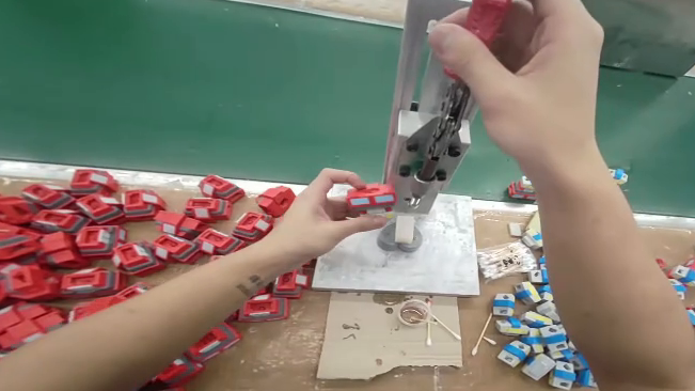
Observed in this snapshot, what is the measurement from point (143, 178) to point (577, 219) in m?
0.524

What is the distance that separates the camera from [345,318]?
1.196ft

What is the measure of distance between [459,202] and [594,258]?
0.295m

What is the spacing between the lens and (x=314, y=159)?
1.015 metres

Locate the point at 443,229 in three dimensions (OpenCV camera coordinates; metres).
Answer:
(0.127, 0.058, 0.430)

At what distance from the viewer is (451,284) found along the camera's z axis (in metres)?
0.372

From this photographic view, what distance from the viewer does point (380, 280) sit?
38.1cm

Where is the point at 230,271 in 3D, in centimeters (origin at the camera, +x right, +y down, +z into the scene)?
(-9.2, 8.1, 28.4)

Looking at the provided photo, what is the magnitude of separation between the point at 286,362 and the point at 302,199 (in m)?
0.229

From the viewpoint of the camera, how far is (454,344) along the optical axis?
1.090 ft

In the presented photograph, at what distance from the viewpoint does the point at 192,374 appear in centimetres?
32.8

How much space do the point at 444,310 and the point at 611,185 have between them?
0.897 ft

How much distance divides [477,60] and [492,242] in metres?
0.334

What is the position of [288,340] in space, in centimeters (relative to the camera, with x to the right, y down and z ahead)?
(-6.7, 21.0, 35.7)

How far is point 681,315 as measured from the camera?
16.5 cm

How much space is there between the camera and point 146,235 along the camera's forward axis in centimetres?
44.9

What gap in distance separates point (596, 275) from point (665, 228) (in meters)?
0.448

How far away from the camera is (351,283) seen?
0.380 metres
